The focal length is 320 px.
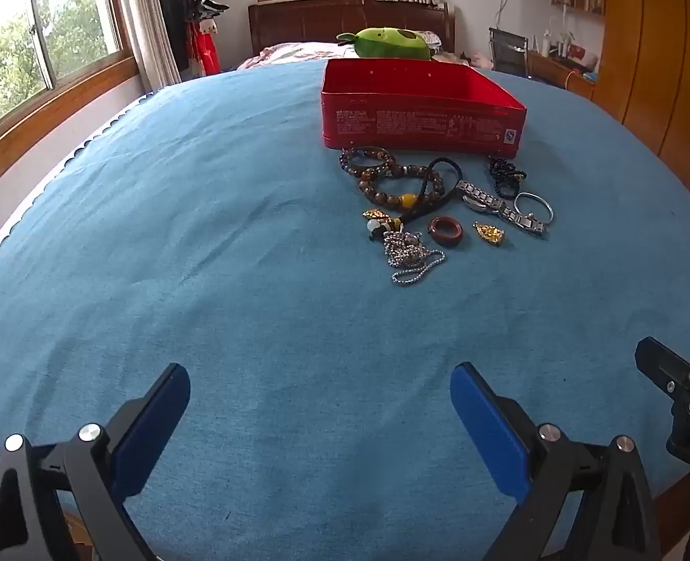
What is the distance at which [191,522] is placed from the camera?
11.7 centimetres

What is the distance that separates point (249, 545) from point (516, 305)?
0.743ft

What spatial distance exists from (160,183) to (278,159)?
146 mm

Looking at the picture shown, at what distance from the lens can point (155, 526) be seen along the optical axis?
0.364 feet

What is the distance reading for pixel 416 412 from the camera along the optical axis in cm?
16.2

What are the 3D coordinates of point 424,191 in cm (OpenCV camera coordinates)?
(7.1, -7.8, 26.7)

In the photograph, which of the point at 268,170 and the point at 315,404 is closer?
the point at 315,404

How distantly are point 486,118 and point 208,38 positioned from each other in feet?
7.896

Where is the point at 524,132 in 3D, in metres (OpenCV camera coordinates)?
(0.287, -0.230, 0.401)

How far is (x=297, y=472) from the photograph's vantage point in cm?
14.1

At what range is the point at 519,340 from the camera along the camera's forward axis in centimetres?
18.9

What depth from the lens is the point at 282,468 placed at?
0.467ft

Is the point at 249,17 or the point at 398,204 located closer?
the point at 398,204

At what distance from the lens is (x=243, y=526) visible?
119mm

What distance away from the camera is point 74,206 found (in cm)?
31.0

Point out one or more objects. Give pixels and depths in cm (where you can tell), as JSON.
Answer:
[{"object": "brown bead bracelets", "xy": [396, 178]}, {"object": "brown ring", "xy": [445, 232]}, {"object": "black cord", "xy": [423, 199]}, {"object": "dark bead string", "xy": [507, 176]}, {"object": "thin silver bangle", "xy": [534, 207]}, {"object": "red tin", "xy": [421, 122], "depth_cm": 31.7}]

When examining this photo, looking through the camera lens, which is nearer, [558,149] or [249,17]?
[558,149]

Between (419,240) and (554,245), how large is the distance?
0.444 ft
